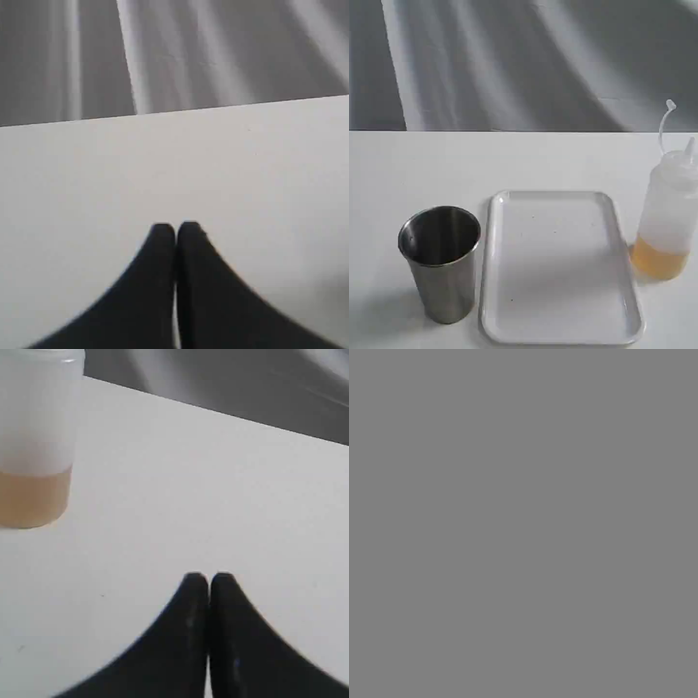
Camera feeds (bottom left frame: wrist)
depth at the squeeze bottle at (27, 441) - 32.9 cm
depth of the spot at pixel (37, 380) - 30.3 cm
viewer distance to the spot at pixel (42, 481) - 35.5 cm
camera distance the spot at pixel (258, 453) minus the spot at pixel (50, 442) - 24.1 cm
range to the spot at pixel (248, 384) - 108.8 cm
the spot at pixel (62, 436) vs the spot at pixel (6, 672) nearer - The spot at pixel (6, 672)
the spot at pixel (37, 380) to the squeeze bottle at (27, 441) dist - 4.7 cm
